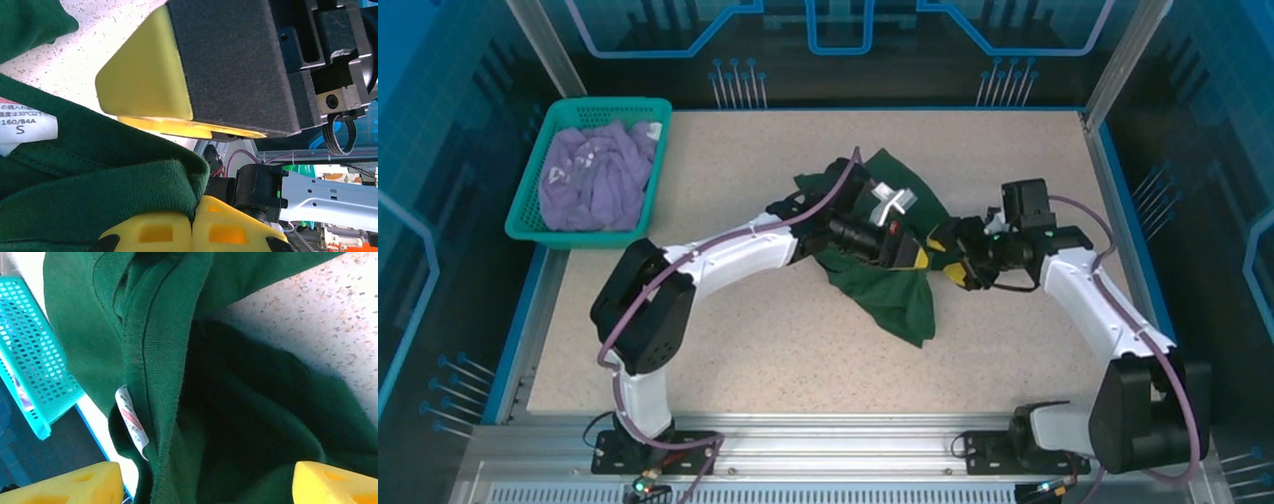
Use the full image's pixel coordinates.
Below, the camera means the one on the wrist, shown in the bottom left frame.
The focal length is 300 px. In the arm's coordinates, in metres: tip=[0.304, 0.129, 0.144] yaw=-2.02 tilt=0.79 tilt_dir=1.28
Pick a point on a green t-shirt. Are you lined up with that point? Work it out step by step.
Green t-shirt: pixel (262, 407)
Where the gripper would land if it went straight down: (368, 333)
Offset right in the picture ≈ -0.043 m
Offset up in the picture ≈ -0.062 m
Picture right, in the arm's axes = (cos(yaw), sin(yaw)) = (cos(-2.02), sin(-2.02)) = (-0.434, -0.901)
Picture up, in the arm's axes = (-sin(yaw), cos(yaw)) = (0.901, -0.434)
Move = offset right × picture right + offset up × picture up = -0.043 × (-0.434, -0.901) + (-0.062) × (0.901, -0.434) = (-0.037, 0.066) m
New position = tip + move = (0.304, 0.129) + (-0.037, 0.066) = (0.267, 0.195) m
Length of the move = √((-0.037)² + 0.066²) = 0.076 m
Lined up (within 0.02 m)? 0.076 ≥ 0.02, so no
